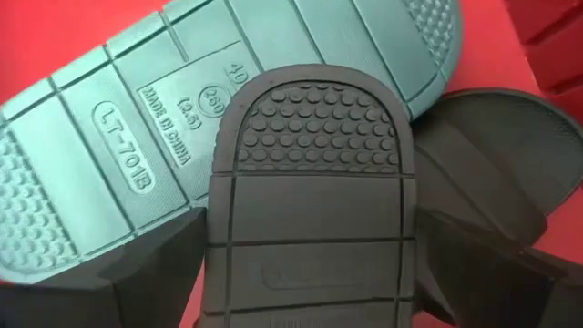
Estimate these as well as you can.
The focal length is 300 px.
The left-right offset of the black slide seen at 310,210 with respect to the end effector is 0.3 cm left.
